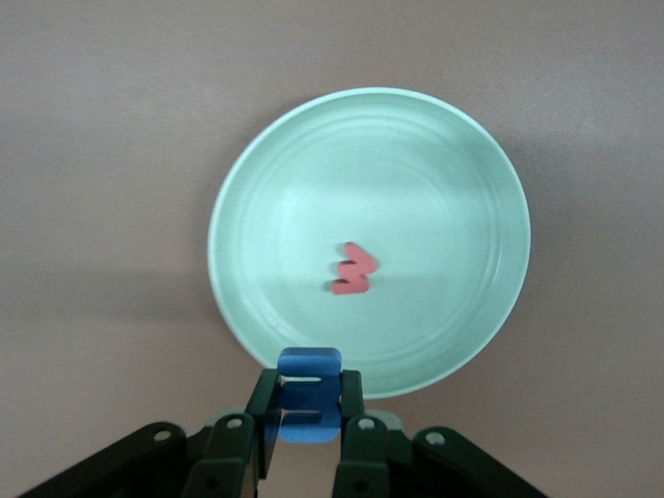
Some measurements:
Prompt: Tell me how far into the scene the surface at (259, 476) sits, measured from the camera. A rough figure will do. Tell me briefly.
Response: Roughly 0.13 m.

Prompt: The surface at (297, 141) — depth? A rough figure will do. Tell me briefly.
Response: 0.24 m.

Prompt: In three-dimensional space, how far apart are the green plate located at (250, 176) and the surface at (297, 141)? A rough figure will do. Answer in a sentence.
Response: The distance is about 0.03 m.

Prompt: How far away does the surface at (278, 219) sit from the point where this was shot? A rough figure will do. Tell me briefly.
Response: 0.26 m from the camera.

